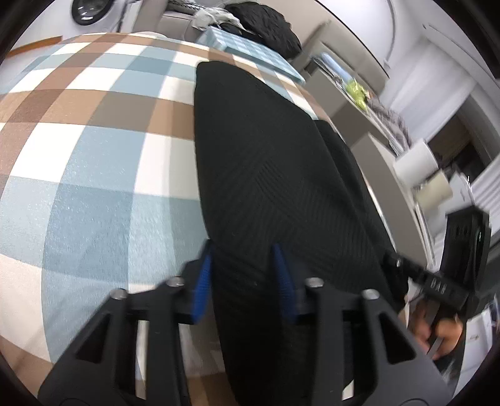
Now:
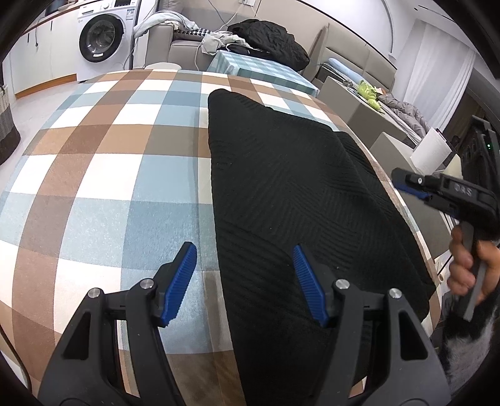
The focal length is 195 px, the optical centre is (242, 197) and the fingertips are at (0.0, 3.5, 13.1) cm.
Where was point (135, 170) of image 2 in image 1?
[72, 144]
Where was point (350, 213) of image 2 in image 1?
[327, 214]
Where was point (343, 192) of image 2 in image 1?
[320, 189]
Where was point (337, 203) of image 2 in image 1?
[314, 201]
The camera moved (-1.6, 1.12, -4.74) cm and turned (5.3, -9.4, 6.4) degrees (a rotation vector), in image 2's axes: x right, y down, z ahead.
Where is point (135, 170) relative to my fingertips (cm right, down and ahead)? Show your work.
Same point in image 1: (72, 144)
Lens distortion: too large to triangulate
Depth by eye: about 19.4 cm
Right of the camera: about -12.1 cm
Down from the camera: about -3.0 cm
Offset = (right, down, depth) - fingertips = (-12.1, -3.0, 19.4) - (0.0, 3.5, 13.1) = (-12.1, -6.5, 6.3) cm
Is that point where the fingertips would close? no
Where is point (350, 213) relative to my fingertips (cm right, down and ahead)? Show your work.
Same point in image 1: (327, 214)
Lens distortion: too large to triangulate
Depth by eye: about 21.1 cm
Right of the camera: about 13.2 cm
Down from the camera: about 2.0 cm
Offset = (right, down, depth) - fingertips = (13.2, 2.0, 21.1) - (0.0, 3.5, 13.1) = (13.2, -1.5, 8.0) cm
Is that point where the fingertips would close? no
